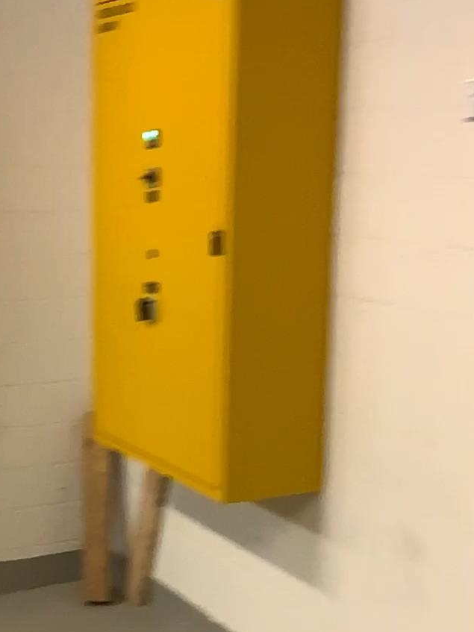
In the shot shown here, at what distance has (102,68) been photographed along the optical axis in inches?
137

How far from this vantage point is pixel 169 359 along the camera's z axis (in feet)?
10.4

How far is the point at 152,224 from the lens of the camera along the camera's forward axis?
3.22 meters

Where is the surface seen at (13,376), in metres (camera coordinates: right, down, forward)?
(-0.77, 0.21, 4.05)

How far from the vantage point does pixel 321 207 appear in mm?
3004

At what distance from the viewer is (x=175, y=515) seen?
151 inches

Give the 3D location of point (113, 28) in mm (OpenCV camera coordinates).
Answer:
(-349, -807, 3408)

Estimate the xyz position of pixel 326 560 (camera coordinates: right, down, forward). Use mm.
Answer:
(237, 648, 3144)

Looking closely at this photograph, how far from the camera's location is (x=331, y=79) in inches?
117

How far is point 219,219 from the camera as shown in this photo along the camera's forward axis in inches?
114

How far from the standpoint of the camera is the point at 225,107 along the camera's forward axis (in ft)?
9.37

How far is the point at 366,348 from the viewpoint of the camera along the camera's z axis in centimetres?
295
